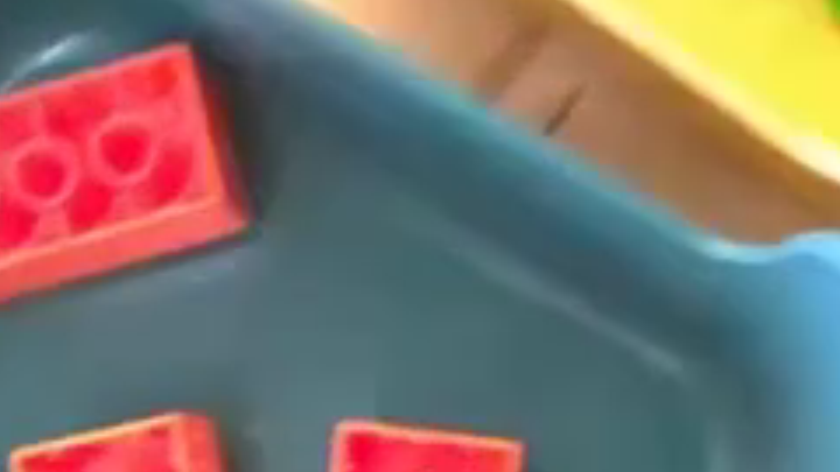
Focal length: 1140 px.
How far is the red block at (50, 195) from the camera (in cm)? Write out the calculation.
Physical size ≈ 3.6 cm
Endpoints: (21, 92), (74, 277)
Apparent size = sqrt((74 - 21)^2 + (277 - 92)^2) = 192 px
Depth = focal length * physical size / apparent size = 1140 * 3.6 / 192 = 21.4 cm
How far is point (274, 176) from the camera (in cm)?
22.8
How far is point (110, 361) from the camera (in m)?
0.23
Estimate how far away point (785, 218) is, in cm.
22.6
